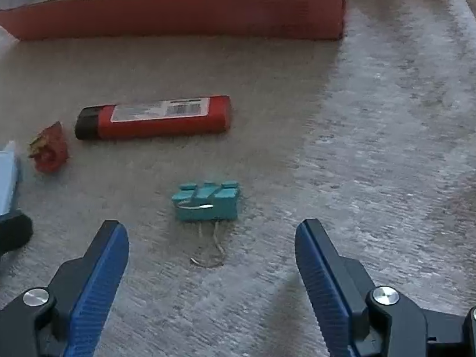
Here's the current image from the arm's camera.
How long do you think the teal binder clip is? 1.0in.
For my lab report, what is the width of the teal binder clip? My estimate is 0.6in.
What depth does the camera see the teal binder clip at? Depth: 5.5in.
